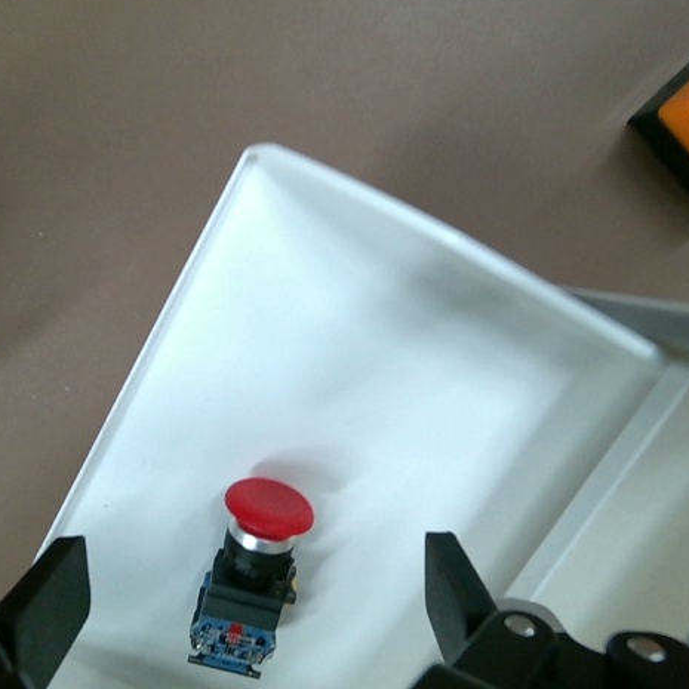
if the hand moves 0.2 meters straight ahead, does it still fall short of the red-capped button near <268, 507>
No

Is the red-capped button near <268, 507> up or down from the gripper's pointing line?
Down

